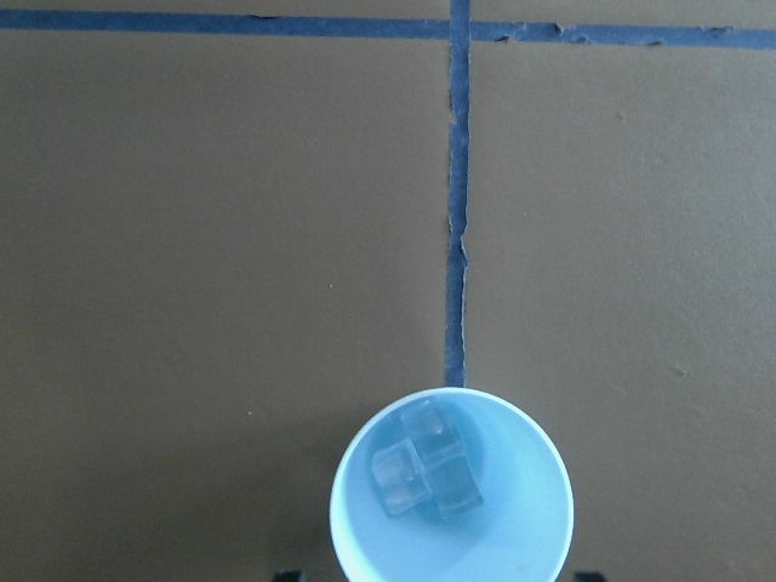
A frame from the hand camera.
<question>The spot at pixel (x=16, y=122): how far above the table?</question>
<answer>0.0 cm</answer>
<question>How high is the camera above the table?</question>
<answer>26.7 cm</answer>
